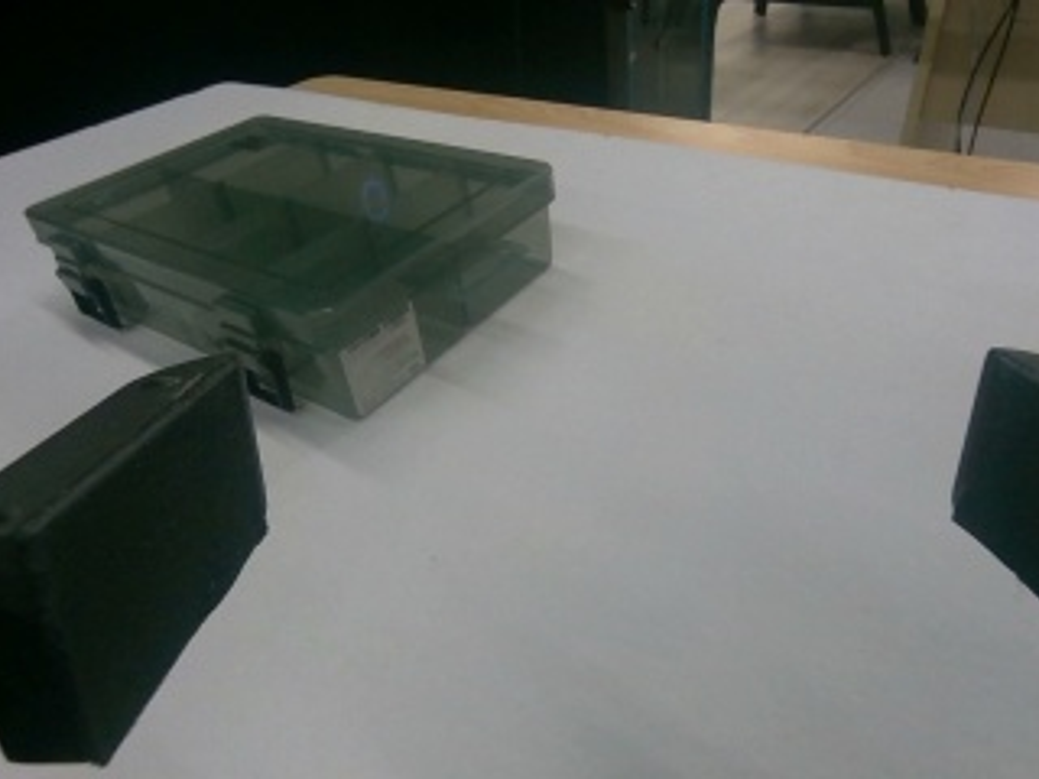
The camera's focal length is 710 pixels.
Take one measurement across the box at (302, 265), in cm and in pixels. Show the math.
True span ≈ 20.7 cm
Edge pixels: (32, 221), (506, 299)
Apparent span = √((506 − 32)² + (299 − 221)²) = 480 px
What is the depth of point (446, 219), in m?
0.264
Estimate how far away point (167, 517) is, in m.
0.071
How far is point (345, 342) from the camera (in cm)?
22.5
